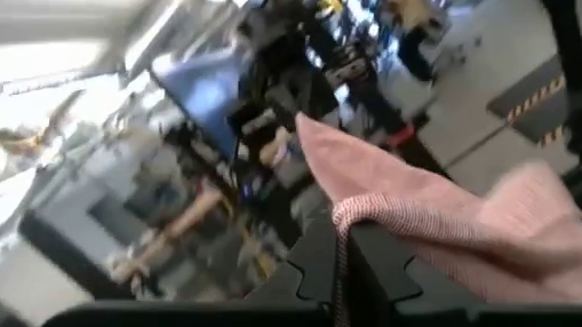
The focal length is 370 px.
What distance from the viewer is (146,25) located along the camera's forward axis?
354.9 centimetres

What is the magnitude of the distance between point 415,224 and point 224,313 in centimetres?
7.1

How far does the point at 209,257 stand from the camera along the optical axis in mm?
2996

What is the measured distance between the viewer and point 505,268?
10.5cm

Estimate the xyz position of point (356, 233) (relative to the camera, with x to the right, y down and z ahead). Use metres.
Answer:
(0.015, 0.016, 0.085)

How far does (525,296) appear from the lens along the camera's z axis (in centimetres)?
10.5

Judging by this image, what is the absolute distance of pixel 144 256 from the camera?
9.726 ft

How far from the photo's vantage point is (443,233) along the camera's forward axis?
3.81 inches

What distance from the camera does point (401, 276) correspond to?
0.06 metres

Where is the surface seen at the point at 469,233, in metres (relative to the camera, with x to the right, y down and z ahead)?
(0.049, 0.019, 0.099)

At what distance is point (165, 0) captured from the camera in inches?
140.35

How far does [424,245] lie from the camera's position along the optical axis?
0.325 ft

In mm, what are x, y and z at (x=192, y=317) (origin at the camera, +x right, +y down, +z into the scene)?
(-9, 15, 36)

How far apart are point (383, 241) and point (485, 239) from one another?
40mm

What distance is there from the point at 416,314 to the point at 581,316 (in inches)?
0.85
